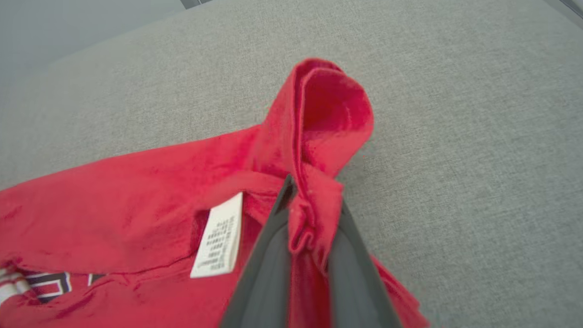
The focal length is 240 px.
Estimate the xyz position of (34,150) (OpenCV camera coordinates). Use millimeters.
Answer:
(-265, -14, 245)

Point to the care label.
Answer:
(219, 235)

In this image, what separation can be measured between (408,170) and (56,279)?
25.4 cm

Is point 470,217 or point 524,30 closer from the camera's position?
point 470,217

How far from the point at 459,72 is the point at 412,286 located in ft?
0.533

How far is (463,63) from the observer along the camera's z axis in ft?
0.604

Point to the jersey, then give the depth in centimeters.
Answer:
(132, 193), 17.3 centimeters

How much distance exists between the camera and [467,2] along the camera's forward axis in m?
0.215

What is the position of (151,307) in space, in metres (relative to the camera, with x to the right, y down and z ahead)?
(-0.083, 0.086, 0.145)

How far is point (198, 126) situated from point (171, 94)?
0.056 m

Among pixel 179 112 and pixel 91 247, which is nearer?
pixel 91 247

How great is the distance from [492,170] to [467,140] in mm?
24

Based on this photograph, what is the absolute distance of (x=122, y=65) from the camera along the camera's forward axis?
11.22 inches

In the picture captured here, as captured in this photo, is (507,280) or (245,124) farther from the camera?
(245,124)

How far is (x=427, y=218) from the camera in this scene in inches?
5.59

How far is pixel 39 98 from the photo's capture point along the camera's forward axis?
300mm

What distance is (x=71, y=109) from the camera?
0.264m

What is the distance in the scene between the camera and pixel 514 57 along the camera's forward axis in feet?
0.583

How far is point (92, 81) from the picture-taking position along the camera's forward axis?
0.283m
